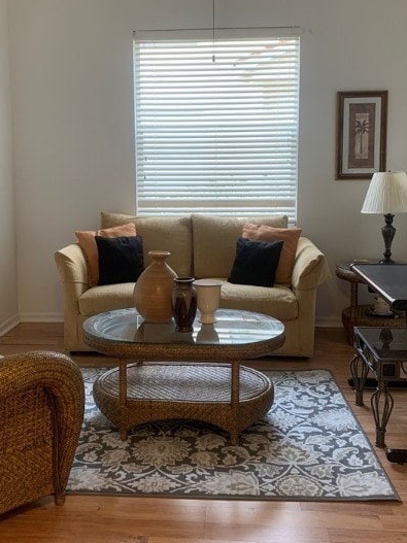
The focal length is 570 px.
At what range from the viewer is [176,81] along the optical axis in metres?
4.62

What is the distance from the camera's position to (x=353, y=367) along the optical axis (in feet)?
10.9

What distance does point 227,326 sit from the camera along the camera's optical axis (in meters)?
3.01

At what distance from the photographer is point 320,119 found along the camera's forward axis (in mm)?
4562

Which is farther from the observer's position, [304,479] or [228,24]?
[228,24]

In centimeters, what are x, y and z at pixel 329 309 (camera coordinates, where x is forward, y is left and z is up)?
(478, -104, -31)

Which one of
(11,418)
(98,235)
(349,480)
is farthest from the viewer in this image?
(98,235)

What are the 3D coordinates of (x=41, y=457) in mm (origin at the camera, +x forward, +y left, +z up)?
(2217, 625, -717)

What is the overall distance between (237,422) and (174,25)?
3.24 meters

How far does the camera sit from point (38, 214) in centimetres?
478

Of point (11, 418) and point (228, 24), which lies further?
point (228, 24)

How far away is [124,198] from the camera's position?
473 centimetres

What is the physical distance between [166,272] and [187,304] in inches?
8.9

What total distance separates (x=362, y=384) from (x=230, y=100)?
8.37 ft

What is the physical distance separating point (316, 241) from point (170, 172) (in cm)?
135

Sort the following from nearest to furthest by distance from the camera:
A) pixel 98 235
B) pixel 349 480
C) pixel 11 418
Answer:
pixel 11 418
pixel 349 480
pixel 98 235

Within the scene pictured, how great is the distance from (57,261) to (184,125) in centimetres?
164

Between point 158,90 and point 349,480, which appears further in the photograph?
point 158,90

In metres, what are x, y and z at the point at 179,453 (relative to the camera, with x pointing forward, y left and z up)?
(2.70, 0.11, -0.84)

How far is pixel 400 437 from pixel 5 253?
10.7 feet

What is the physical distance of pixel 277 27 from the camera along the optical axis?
14.6 feet

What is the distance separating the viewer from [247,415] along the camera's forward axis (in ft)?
9.23

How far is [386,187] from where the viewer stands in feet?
13.3
